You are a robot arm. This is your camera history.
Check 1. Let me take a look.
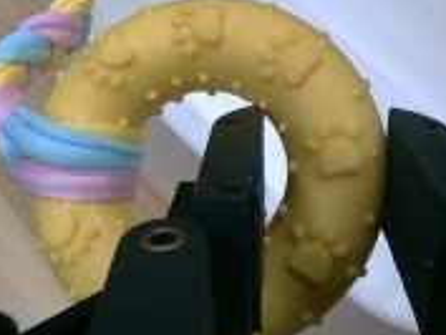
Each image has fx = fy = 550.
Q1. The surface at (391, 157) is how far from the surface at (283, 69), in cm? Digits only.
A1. 2.4

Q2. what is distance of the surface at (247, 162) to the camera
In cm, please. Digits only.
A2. 8.3

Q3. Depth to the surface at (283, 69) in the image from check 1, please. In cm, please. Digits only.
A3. 9.3

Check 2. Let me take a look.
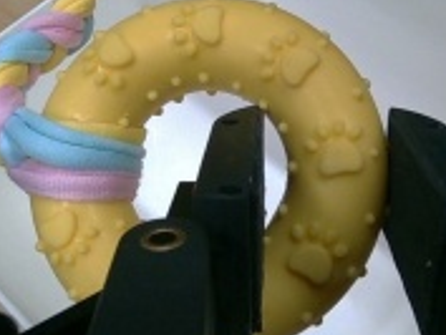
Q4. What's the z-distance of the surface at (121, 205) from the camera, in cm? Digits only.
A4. 10.4

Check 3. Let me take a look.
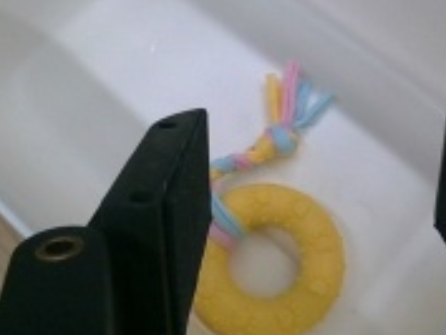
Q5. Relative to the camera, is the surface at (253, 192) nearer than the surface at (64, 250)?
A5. no

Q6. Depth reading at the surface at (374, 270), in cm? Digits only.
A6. 24.9

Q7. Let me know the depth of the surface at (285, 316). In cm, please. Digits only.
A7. 23.8

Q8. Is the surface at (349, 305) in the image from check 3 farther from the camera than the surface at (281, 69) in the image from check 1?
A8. yes

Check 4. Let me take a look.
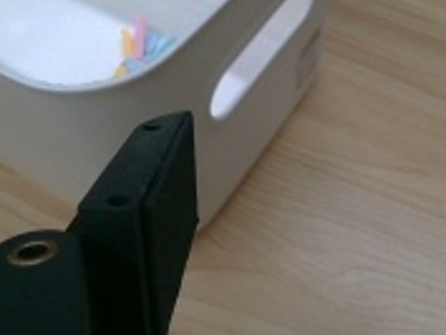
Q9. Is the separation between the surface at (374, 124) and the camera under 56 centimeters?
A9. yes

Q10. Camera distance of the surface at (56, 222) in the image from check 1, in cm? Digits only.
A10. 10.0

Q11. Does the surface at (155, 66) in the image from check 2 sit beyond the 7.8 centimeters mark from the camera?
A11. yes

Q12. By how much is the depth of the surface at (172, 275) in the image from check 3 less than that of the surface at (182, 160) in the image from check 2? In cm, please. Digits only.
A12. 25.1

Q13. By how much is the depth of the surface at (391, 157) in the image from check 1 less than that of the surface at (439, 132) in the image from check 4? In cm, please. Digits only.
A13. 22.1

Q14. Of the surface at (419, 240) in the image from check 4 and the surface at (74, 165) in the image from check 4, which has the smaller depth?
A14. surface at (74, 165) in the image from check 4

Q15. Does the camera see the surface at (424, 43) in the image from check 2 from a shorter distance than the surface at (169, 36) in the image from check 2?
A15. no

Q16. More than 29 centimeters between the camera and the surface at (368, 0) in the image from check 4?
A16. yes

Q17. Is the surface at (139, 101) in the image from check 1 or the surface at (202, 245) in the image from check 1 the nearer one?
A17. surface at (202, 245) in the image from check 1

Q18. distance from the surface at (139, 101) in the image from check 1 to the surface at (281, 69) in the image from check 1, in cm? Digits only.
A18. 2.6

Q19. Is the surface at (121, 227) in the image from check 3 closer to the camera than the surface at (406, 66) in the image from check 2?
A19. yes

